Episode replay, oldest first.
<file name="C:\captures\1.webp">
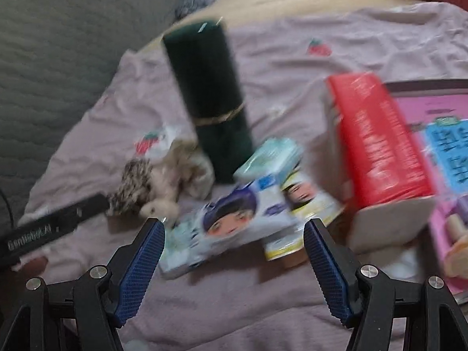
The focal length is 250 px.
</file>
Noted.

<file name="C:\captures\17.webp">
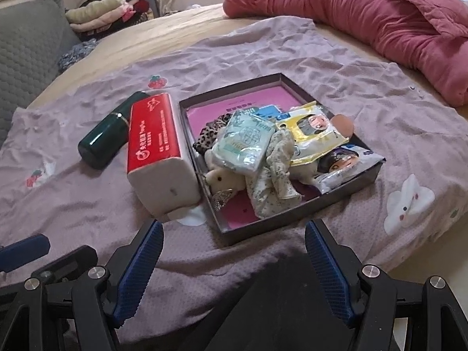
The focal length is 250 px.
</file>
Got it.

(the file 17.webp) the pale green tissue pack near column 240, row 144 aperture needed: 2.1 in.
